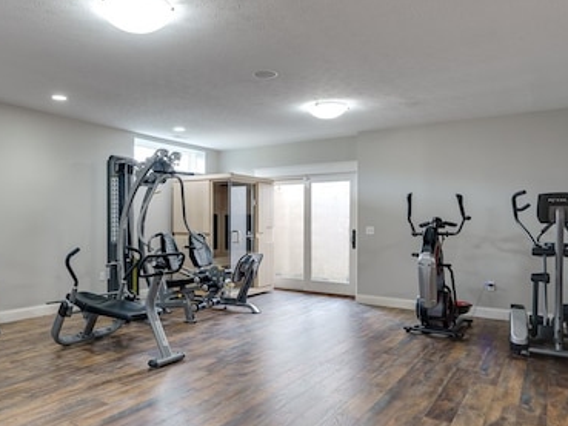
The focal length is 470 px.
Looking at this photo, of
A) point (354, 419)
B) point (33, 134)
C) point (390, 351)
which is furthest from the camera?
point (33, 134)

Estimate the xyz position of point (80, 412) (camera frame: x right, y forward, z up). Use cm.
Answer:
(-132, 284, -130)

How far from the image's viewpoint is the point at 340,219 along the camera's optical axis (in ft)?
26.3

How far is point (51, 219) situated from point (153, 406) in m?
3.76

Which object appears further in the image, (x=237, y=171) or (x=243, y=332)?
(x=237, y=171)

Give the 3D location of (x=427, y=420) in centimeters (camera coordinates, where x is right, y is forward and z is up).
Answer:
(88, 302, -131)

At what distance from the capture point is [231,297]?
7047mm

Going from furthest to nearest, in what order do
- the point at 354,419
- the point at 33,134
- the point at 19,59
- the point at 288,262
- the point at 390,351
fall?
the point at 288,262 → the point at 33,134 → the point at 390,351 → the point at 19,59 → the point at 354,419

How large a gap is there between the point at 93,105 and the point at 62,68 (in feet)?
4.47

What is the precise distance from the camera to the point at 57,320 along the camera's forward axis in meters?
4.32

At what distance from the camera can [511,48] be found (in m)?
4.02

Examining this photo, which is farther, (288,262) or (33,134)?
(288,262)

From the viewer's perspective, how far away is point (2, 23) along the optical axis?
3.12 metres

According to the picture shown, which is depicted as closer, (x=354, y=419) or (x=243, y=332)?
(x=354, y=419)

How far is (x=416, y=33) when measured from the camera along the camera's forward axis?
11.9 feet

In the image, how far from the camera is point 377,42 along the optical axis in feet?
12.4

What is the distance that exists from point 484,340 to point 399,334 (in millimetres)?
847

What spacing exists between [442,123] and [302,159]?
2.38 meters

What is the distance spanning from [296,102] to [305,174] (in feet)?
9.24

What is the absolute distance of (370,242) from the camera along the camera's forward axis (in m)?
7.25

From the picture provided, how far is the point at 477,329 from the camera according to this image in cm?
575

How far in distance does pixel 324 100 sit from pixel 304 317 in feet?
8.97

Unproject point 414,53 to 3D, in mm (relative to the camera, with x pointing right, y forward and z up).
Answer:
(1050, 4046, 1315)
